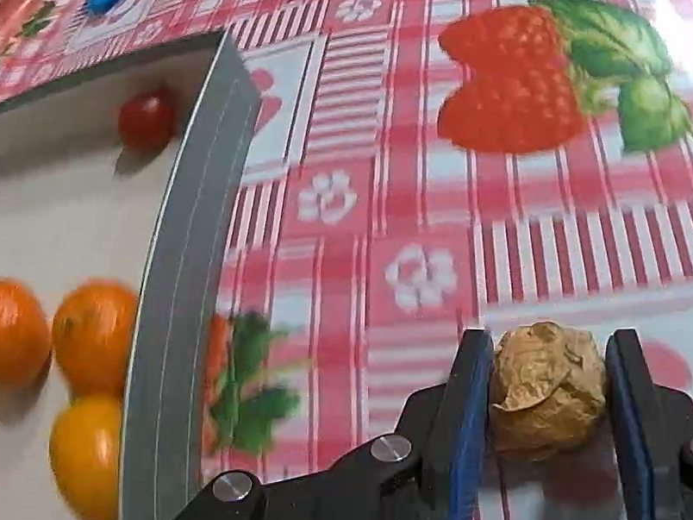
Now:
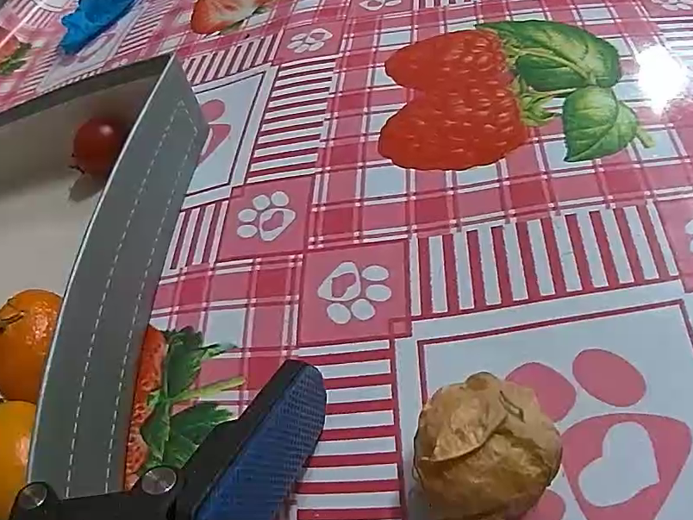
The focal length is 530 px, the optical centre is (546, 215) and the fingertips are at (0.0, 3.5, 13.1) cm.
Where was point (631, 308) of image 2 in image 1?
[681, 302]
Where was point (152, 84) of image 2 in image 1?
[205, 62]
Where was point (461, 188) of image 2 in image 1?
[522, 175]
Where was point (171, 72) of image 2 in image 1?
[226, 50]
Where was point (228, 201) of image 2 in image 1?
[287, 180]
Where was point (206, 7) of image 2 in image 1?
out of view
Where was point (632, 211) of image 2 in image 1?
[683, 207]
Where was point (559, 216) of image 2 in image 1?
[616, 209]
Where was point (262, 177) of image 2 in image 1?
[320, 155]
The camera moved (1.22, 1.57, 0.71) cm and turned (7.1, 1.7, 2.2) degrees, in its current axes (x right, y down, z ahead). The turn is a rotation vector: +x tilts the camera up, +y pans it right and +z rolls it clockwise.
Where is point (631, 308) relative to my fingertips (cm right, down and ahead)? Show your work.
In image 1: (681, 302)
Lens distortion: small
Corrected for the turn = (681, 302) rotated by (-7.1, -1.7, -2.2) degrees = (672, 365)
Parallax in y = 365 − 308 = 57 px
Pixels from centre = 365 − 215 = 150 px
Depth = (focal length × move down − pixels from centre × move ahead) / parallax = (530 × 1.57 − 150 × 0.71) / 57 = (832.1 − 106.5) / 57 = 725.6 / 57 = 12.7 cm
Right of the camera = (x − centre x) × depth / focal length = (631 − 546) × 12.7 / 530 = 2.0 cm
Down from the camera = (y − centre y) × depth / focal length = (308 − 215) × 12.7 / 530 = 2.2 cm
From the fingertips = (right, down, depth) − fingertips = (2.0, 2.2, 12.7) − (0.0, 3.5, 13.1) = (2.0, -1.3, -0.4) cm
Between the fingers? maybe
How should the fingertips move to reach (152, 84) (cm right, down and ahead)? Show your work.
In image 1: (205, 62)
Lens distortion: too large to triangulate
Depth ≈ 14.6 cm
Right of the camera ≈ -14.0 cm
Down from the camera ≈ -4.7 cm
From the fingertips = (right, down, depth) − fingertips = (-14.0, -4.7, 14.6) − (0.0, 3.5, 13.1) = (-14.0, -8.2, 1.5) cm
Between the fingers? no
